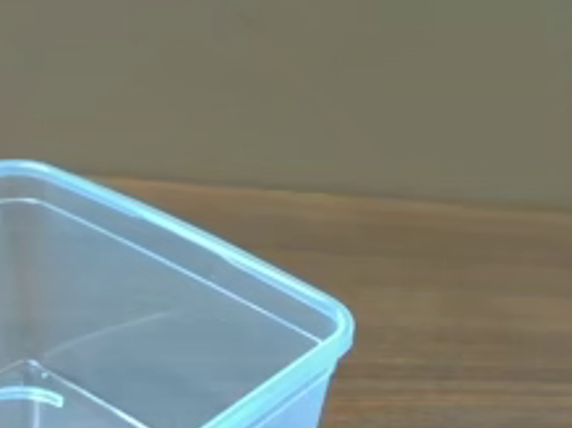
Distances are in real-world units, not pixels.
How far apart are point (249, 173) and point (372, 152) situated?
9.2cm

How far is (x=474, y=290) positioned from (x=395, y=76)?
171 mm

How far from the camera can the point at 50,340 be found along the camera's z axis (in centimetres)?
39.5

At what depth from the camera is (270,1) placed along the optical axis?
1.904 ft

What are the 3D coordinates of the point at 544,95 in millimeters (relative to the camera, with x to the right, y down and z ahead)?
(192, -88, 622)

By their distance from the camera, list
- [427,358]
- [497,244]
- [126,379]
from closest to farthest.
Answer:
[126,379]
[427,358]
[497,244]

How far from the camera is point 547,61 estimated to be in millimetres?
611

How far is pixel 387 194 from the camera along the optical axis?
64.9 centimetres

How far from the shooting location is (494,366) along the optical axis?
0.452m

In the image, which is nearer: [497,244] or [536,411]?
[536,411]

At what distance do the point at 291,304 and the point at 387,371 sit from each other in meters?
0.161

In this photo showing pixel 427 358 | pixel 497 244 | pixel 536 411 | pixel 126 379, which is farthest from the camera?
pixel 497 244

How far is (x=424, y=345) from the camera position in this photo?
1.522 feet

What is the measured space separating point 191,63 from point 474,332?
0.266m

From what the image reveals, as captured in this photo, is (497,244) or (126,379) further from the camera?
(497,244)

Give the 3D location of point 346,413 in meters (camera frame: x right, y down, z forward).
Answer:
(0.029, 0.096, 0.401)

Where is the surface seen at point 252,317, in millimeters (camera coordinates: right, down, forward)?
(-12, 38, 308)

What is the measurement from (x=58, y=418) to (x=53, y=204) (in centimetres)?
9.6

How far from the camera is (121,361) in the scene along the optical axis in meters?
0.369

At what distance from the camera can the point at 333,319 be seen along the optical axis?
28.2cm

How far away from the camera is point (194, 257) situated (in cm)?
31.5

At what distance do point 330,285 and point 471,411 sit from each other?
5.26 inches
